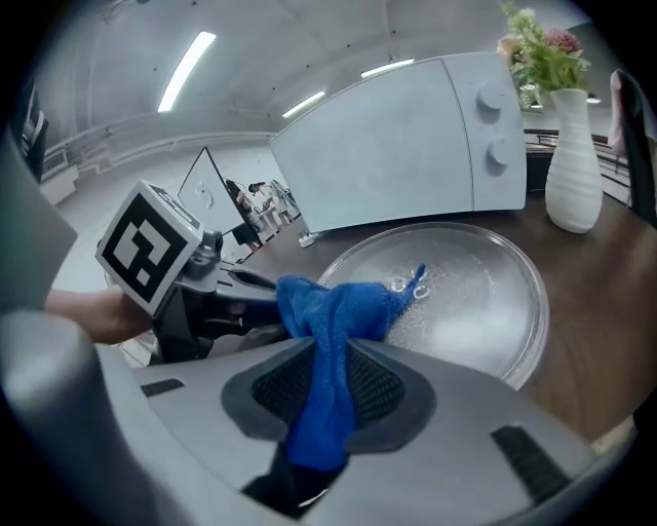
The estimated depth of the point at [248, 148] from the camera is 325.4 centimeters.
As the crow flies, the point at [390, 189] to the point at [452, 168] is 10.6 centimeters.
From the viewpoint, the point at [227, 268] is farther than the point at [340, 396] by approximately 5.2 centimeters.
